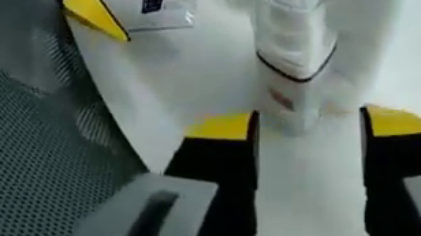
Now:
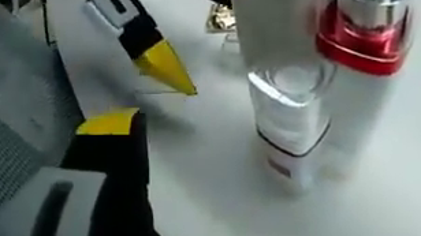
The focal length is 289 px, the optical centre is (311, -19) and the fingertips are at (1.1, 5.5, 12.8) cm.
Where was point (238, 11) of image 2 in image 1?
out of view
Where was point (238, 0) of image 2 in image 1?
out of view
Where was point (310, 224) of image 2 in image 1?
[314, 169]
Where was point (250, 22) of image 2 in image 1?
out of view
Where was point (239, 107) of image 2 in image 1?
[239, 38]
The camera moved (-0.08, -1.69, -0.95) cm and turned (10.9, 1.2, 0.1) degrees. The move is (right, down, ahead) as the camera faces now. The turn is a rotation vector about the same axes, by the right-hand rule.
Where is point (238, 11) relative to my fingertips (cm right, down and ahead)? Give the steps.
Match in image 1: out of view, so can't triangulate
Depth ~ 13.9 cm
Right of the camera = (x - centre x) * depth / focal length = (238 - 311) * 13.9 / 289 = -3.5 cm
Down from the camera = (y - centre y) * depth / focal length = (11 - (-19)) * 13.9 / 289 = 1.4 cm
Offset = (right, down, depth) - fingertips = (-3.5, 1.4, 13.9) - (1.1, 5.5, 12.8) = (-4.6, -4.1, 1.1) cm
Between the fingers? no
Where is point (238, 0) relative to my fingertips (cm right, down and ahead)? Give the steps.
Match in image 1: out of view, so can't triangulate
Depth ~ 13.5 cm
Right of the camera = (x - centre x) * depth / focal length = (238 - 311) * 13.5 / 289 = -3.4 cm
Down from the camera = (y - centre y) * depth / focal length = (0 - (-19)) * 13.5 / 289 = 0.9 cm
Offset = (right, down, depth) - fingertips = (-3.4, 0.9, 13.5) - (1.1, 5.5, 12.8) = (-4.5, -4.6, 0.7) cm
Between the fingers? no
